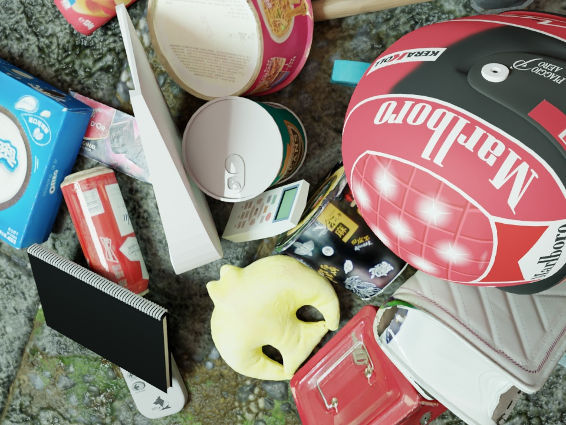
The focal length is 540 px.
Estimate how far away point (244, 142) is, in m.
0.53
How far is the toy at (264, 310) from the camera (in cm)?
65.1
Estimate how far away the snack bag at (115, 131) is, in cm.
68.6
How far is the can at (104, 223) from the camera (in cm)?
68.2
